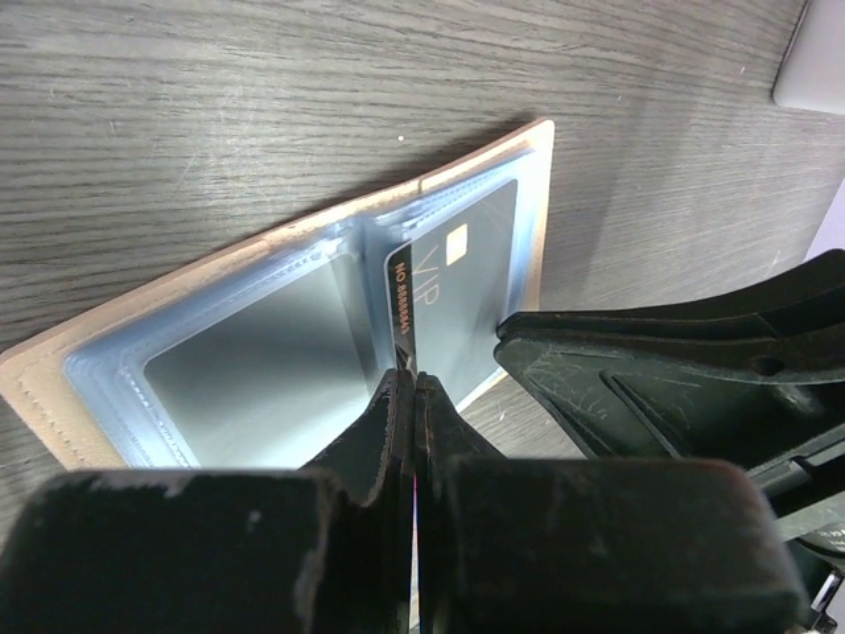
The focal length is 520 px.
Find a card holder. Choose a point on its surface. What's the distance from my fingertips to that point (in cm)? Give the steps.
Where the fingertips would meet: pixel (412, 383), depth ~ 14.9 cm
Card holder: pixel (247, 366), depth ~ 13.0 cm
Ahead = object depth - fingertip depth = 13.0 - 14.9 = -1.9 cm
Right of the fingertips ~ -4.1 cm
Down from the fingertips ~ -0.7 cm
Distance = sqrt(ahead**2 + right**2 + down**2) = sqrt((-1.9)**2 + (-4.1)**2 + (-0.7)**2) = 4.6 cm
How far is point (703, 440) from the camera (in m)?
0.170
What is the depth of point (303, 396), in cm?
14.7
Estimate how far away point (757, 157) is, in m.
0.324
